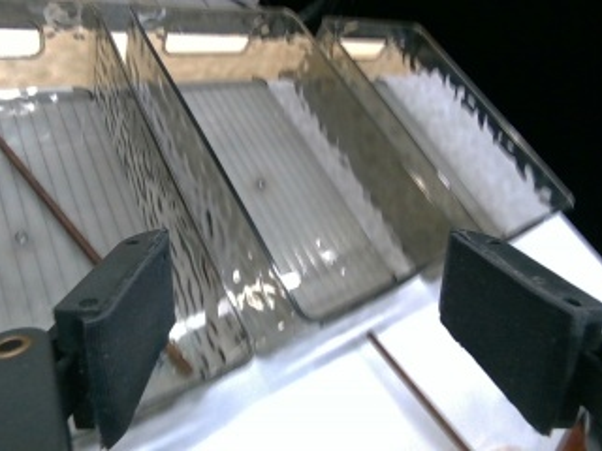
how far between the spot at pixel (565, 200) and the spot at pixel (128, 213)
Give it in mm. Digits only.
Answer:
394
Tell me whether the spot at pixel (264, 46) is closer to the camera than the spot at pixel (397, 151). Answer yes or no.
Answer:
No
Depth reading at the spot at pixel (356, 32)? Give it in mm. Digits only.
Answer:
439
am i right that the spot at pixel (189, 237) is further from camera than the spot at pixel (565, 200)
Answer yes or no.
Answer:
No
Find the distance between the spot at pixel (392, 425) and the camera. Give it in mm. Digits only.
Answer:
282
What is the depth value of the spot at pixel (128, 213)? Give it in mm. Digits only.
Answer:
277
